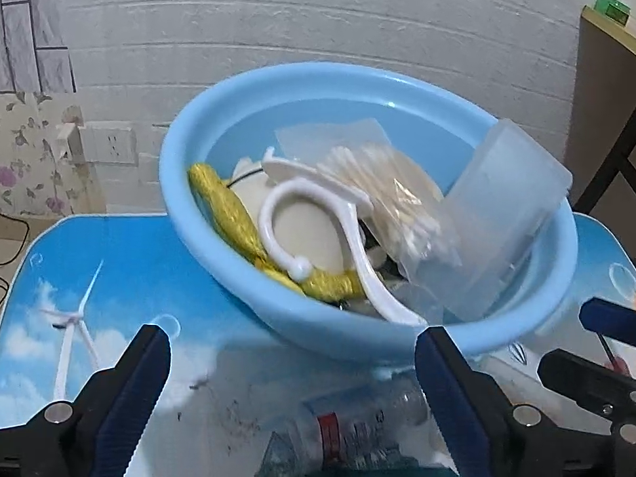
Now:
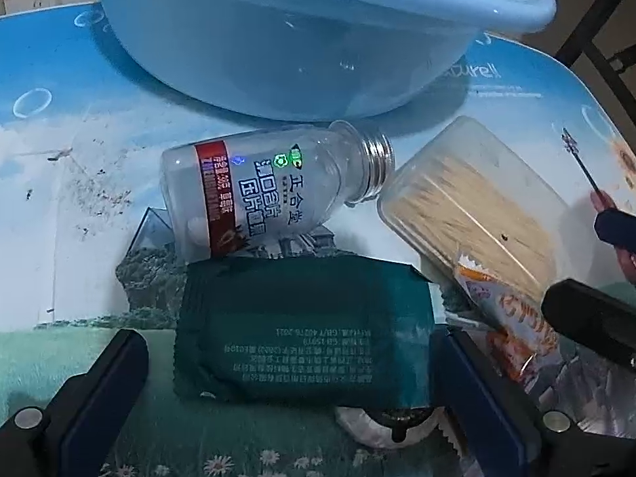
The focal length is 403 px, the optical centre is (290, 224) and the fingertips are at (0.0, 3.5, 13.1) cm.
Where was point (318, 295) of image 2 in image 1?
out of view
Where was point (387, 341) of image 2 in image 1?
out of view
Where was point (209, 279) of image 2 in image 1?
out of view
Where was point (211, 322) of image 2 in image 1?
out of view
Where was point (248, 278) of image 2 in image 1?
out of view
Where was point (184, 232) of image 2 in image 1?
[306, 460]
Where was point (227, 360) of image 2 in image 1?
out of view
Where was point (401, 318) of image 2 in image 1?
out of view
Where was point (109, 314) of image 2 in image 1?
out of view
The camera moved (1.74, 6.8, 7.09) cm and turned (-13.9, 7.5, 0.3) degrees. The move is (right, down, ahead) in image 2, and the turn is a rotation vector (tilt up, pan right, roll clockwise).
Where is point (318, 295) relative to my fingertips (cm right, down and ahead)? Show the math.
In image 1: out of view, so can't triangulate
Estimated depth ≈ 12.3 cm
Right of the camera = (x - centre x) * depth / focal length = (318 - 290) * 12.3 / 403 = 0.9 cm
Down from the camera = (y - centre y) * depth / focal length = (295 - 224) * 12.3 / 403 = 2.2 cm
From the fingertips = (right, down, depth) - fingertips = (0.9, 2.2, 12.3) - (0.0, 3.5, 13.1) = (0.9, -1.3, -0.8) cm
Would closing now pinch that exact spot? maybe
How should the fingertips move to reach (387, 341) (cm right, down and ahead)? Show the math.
In image 1: out of view, so can't triangulate
Estimated depth ≈ 11.5 cm
Right of the camera ≈ 2.9 cm
Down from the camera ≈ 3.5 cm
From the fingertips = (right, down, depth) - fingertips = (2.9, 3.5, 11.5) - (0.0, 3.5, 13.1) = (2.9, 0.0, -1.6) cm
Would closing now pinch that exact spot? maybe
